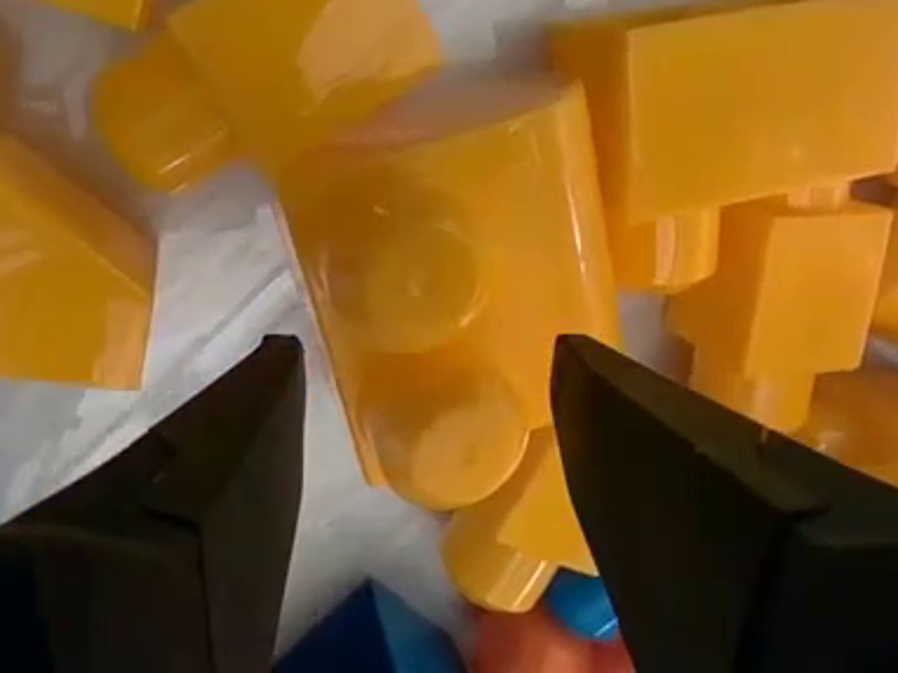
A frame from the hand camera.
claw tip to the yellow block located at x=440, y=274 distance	17 millimetres
